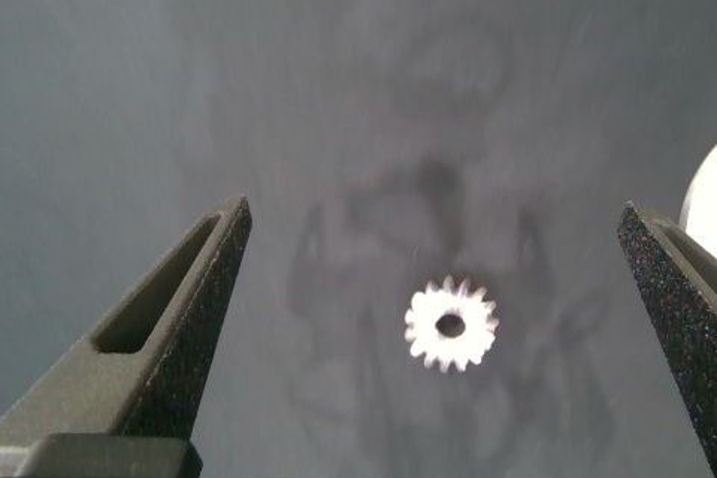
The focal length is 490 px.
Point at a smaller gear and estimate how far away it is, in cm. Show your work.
Pixel: (451, 324)
Opposite edges: (407, 310), (494, 337)
Apparent size = sqrt((494 - 407)**2 + (337 - 310)**2) = 91 px
True size ~ 4.3 cm
Depth = focal length * true size / apparent size = 490 * 4.3 / 91 = 23.2 cm
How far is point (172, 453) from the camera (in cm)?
6.2
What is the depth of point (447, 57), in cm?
24.0
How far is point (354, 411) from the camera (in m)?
0.259
